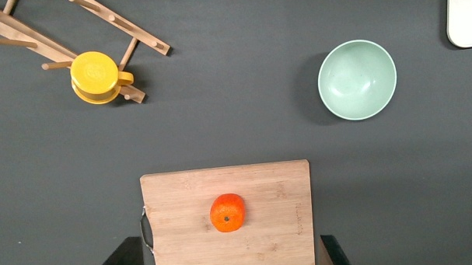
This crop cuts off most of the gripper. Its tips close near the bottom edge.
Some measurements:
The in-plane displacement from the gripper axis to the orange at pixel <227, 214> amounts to 3.3 centimeters to the left and 10.1 centimeters down.
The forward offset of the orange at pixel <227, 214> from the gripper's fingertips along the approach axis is 37.1 centimeters.
